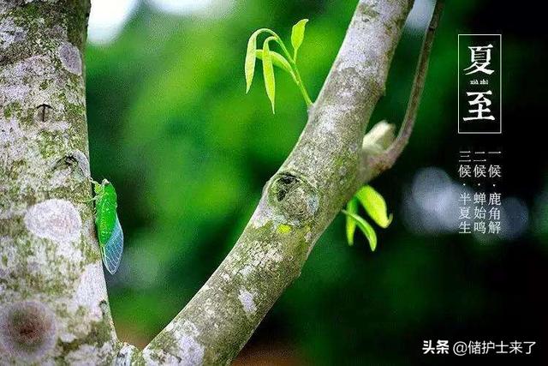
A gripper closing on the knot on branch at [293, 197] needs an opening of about 2.2 centimetres.
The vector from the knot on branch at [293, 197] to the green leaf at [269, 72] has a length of 7.2 centimetres.
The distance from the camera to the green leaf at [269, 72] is 41.3 centimetres.
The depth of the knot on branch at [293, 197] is 36.7 centimetres.
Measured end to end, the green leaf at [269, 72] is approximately 3.3 centimetres.
